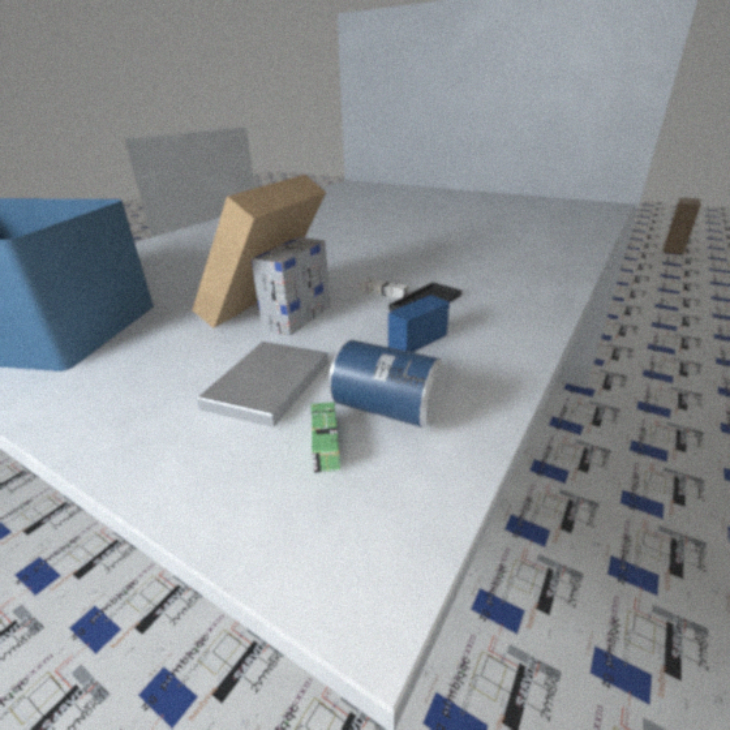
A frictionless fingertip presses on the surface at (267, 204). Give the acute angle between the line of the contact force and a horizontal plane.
about 57 deg

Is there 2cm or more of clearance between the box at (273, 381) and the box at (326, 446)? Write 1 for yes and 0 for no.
1

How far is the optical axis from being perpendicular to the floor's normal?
about 32 deg

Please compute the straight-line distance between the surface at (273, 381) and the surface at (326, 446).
about 14cm

